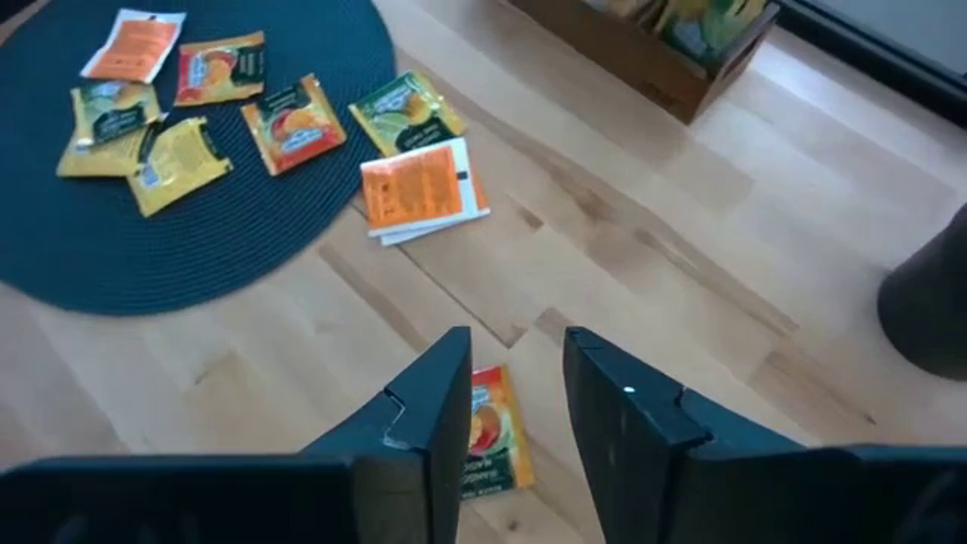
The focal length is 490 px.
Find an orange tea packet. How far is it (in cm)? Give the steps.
Location: (487, 431)
Opposite edges: (478, 370), (498, 490)
Size in the image = sqrt((498 - 478)^2 + (490 - 370)^2) = 122 px
Actual size: about 7.5 cm
Depth = focal length * actual size / size in the image = 490 * 7.5 / 122 = 30.1 cm
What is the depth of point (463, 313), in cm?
34.3
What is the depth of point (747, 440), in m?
0.061
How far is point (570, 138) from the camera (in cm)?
38.7
